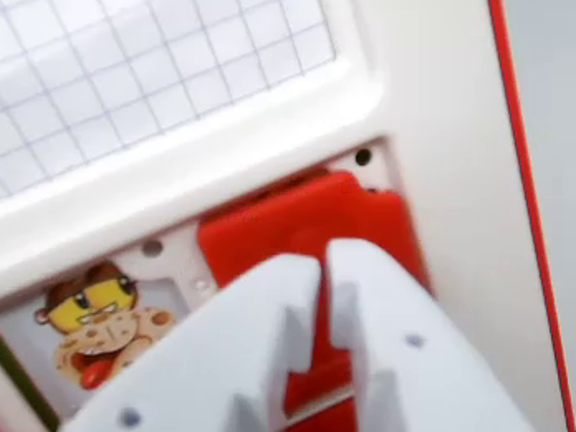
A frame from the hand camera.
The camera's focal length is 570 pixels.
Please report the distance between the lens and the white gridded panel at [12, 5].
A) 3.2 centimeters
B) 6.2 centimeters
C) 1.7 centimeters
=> B)
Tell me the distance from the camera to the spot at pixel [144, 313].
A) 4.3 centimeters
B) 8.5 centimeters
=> B)
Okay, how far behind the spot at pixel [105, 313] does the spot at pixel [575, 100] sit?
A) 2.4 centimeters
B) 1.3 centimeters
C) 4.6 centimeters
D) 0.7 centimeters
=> A)
